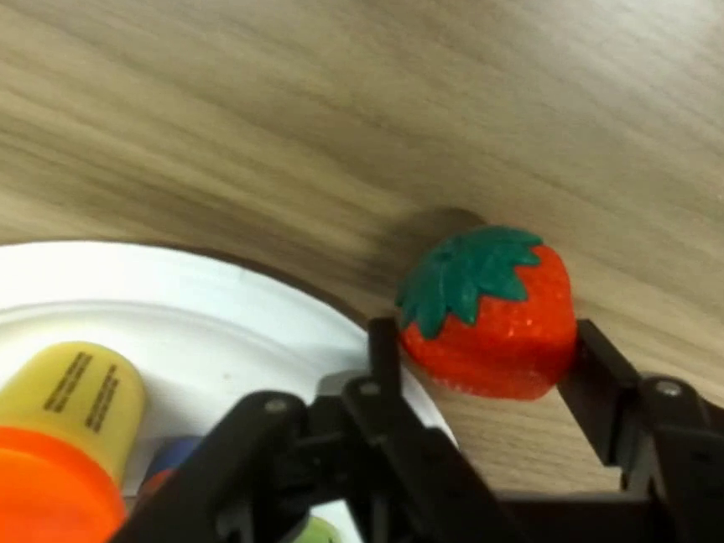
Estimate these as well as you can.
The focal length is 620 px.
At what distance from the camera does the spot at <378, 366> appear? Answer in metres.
It's roughly 0.136 m from the lens.
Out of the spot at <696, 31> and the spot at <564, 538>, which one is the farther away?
The spot at <696, 31> is more distant.
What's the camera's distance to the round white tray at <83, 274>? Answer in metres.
Looks like 0.155 m.
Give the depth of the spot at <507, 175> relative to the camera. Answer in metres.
That's 0.168 m.
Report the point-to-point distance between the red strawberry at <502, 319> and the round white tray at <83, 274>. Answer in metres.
About 0.103 m.
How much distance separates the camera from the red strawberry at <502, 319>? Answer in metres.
About 0.142 m from the camera.
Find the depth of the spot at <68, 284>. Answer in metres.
Around 0.156 m.
